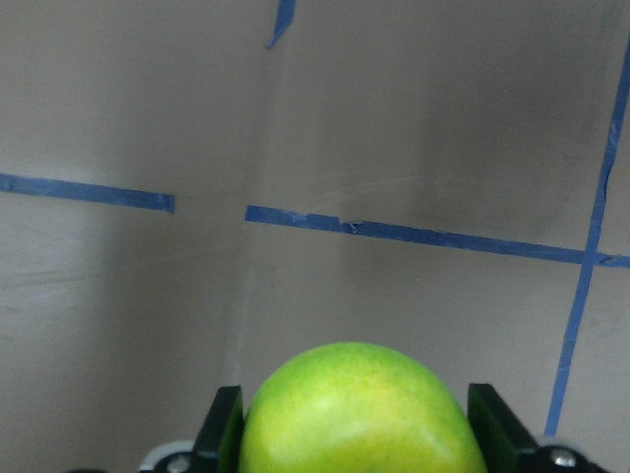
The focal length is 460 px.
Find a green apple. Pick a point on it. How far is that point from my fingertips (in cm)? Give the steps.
Where the fingertips would meet: pixel (353, 402), depth: about 16.0 cm
Green apple: pixel (346, 408), depth: about 13.7 cm
Forward = object depth - fingertip depth = 13.7 - 16.0 = -2.3 cm
Right of the fingertips: about -0.4 cm
Down from the fingertips: about -0.6 cm
Distance = sqrt(forward^2 + right^2 + down^2) = sqrt((-2.3)^2 + (-0.4)^2 + (-0.6)^2) = 2.4 cm
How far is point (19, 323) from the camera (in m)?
0.272
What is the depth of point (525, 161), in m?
0.317
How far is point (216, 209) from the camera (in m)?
0.283
